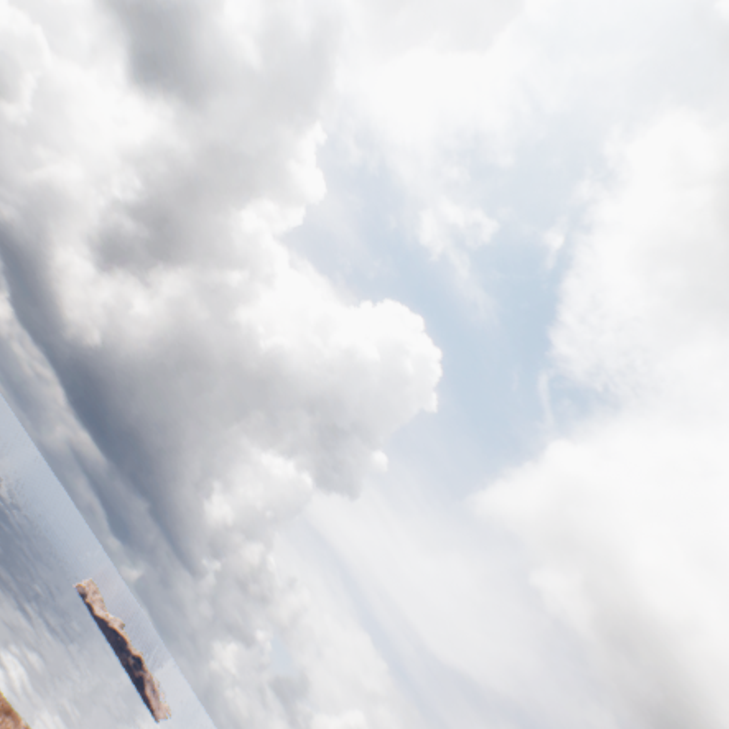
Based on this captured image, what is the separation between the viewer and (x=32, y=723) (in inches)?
2753

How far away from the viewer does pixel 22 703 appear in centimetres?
7051

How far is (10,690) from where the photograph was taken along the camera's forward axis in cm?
6923

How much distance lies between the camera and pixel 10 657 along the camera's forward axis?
7579 cm

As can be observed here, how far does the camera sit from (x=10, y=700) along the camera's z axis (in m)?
67.5

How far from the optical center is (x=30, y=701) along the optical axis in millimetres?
73496
